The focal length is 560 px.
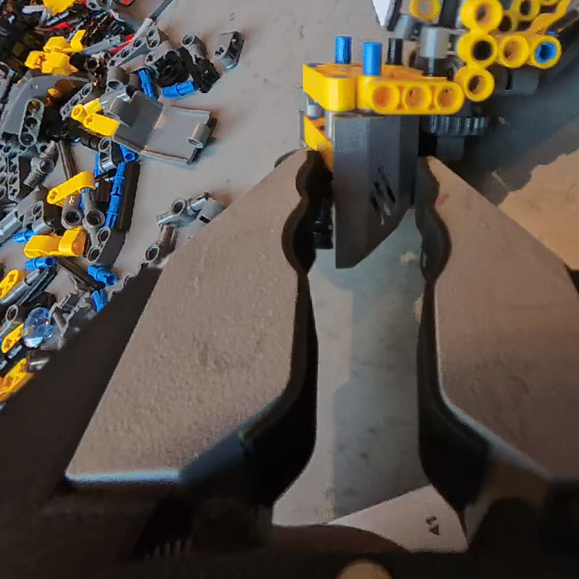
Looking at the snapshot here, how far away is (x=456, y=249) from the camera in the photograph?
3.73 inches

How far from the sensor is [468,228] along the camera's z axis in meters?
0.099

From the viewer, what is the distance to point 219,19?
0.245m

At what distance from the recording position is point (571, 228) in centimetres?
14.0

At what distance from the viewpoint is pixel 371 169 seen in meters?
0.128

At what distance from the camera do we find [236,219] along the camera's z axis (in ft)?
0.353
